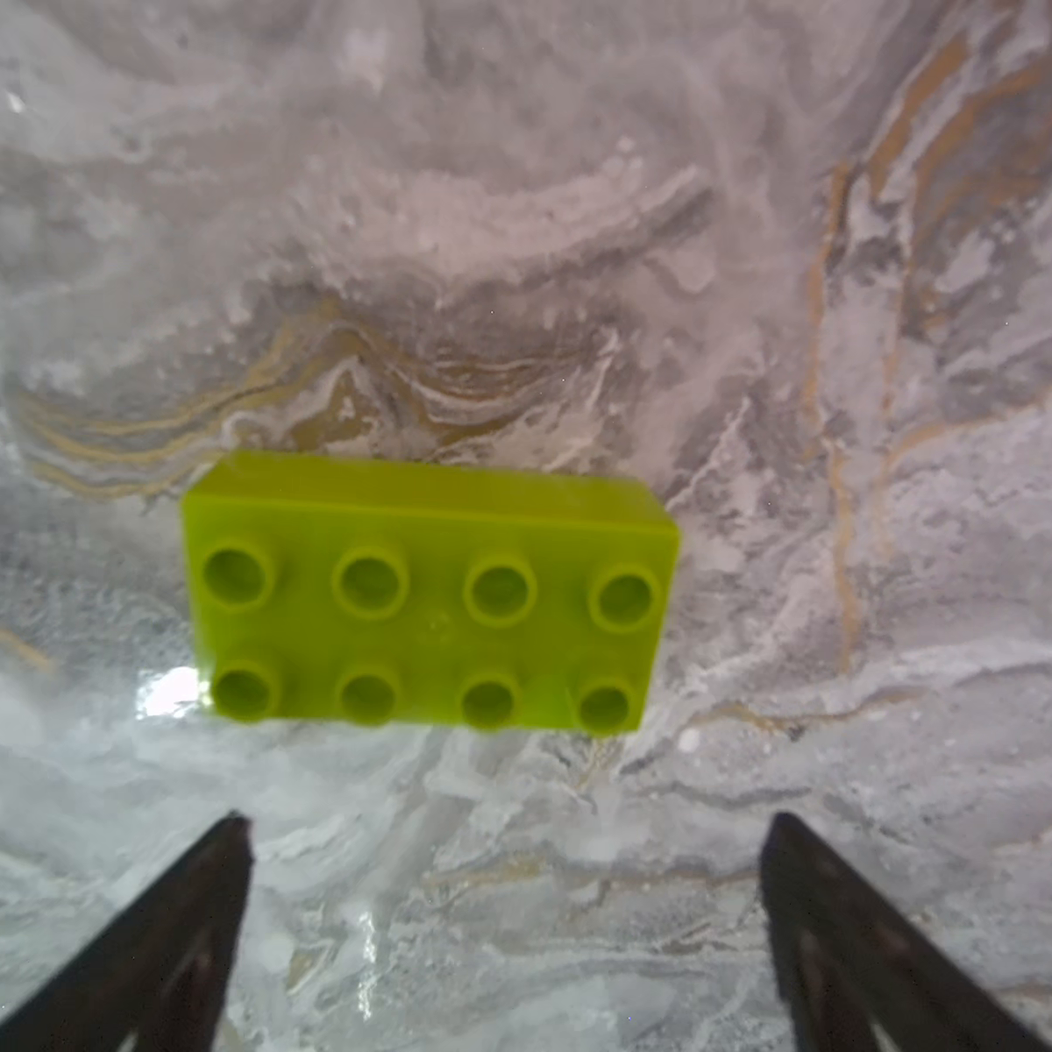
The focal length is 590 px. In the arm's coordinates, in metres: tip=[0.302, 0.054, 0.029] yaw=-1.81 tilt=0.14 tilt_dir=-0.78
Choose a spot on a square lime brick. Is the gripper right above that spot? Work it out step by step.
Square lime brick: pixel (422, 593)
Going straight down, the gripper lands at: (493, 756)
Gap right in the image ≈ -0.011 m
Gap up in the image ≈ 0.044 m
Image right, in the arm's axes = (cos(yaw), sin(yaw)) = (cos(-1.81), sin(-1.81)) = (-0.237, -0.972)
Image up, in the arm's axes = (-sin(yaw), cos(yaw)) = (0.972, -0.237)
Move = gap right · image right + gap up · image up = -0.011 · (-0.237, -0.972) + 0.044 · (0.972, -0.237) = (0.045, 0.000) m
Target = tip + move = (0.302, 0.054) + (0.045, 0.000) = (0.347, 0.054) m
Length of the move = √(0.045² + 0.000²) = 0.045 m
Lined up (within 0.02 m)? 0.045 ≥ 0.02, so no
